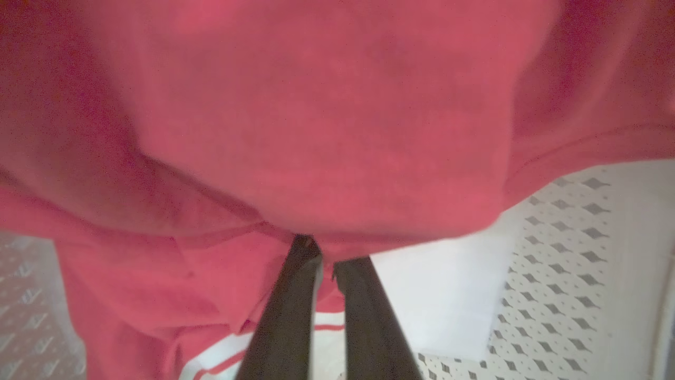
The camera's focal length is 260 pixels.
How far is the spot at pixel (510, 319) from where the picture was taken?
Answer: 0.177 meters, roughly.
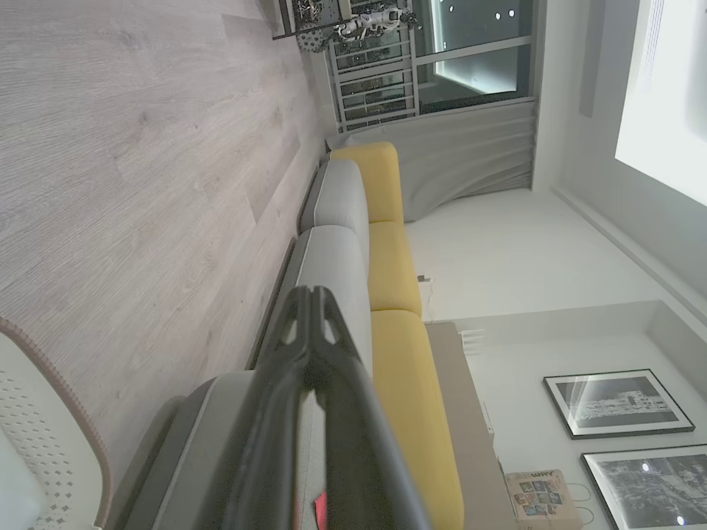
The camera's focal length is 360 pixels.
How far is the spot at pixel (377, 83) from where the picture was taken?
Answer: 3.617 meters, roughly.
